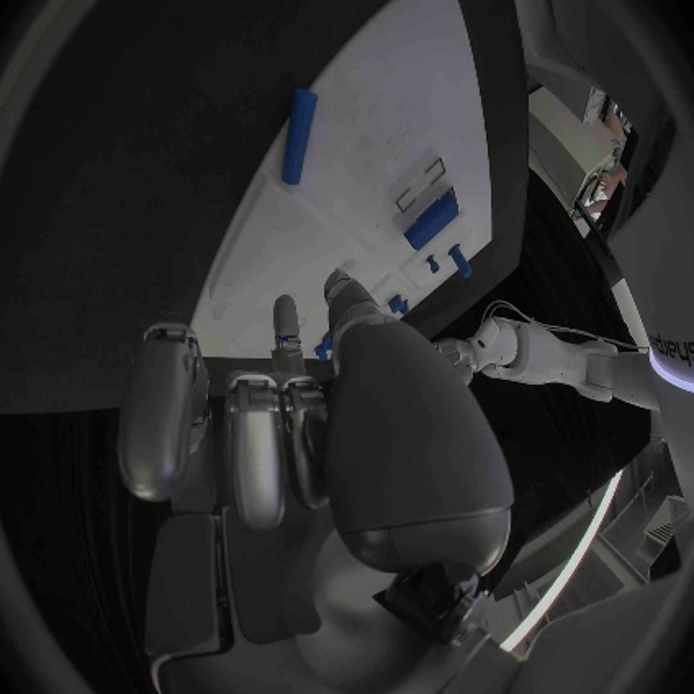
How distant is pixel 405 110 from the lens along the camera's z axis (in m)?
0.130

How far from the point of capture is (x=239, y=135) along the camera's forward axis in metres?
0.106

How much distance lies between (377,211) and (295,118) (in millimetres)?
116

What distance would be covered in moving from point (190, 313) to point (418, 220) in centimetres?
25.5

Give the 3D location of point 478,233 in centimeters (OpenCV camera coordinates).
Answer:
(21.7, -14.9, 30.6)

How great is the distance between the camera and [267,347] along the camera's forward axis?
12.32 inches

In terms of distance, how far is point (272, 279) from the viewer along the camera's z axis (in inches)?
7.62

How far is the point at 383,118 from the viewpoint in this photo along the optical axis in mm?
131

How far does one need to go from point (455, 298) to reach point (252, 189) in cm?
51.6

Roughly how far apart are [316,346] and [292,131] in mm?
292

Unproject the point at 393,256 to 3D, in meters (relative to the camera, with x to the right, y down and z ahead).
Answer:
(0.061, -0.094, 0.271)

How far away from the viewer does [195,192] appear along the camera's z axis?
11.8cm

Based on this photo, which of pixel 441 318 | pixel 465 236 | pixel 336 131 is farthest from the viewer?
pixel 441 318

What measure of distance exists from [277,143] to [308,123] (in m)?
0.027

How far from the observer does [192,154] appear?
99 millimetres

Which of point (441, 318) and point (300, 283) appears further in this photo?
point (441, 318)

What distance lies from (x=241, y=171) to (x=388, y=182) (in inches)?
5.02

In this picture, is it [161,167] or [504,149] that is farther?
[504,149]

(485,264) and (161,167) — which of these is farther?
(485,264)

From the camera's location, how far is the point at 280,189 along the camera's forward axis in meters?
0.133

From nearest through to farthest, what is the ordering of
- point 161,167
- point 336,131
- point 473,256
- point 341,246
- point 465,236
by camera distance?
1. point 161,167
2. point 336,131
3. point 341,246
4. point 465,236
5. point 473,256

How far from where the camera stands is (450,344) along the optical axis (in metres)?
0.431

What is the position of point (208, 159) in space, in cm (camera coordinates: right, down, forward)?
(-9.0, -10.1, 10.7)
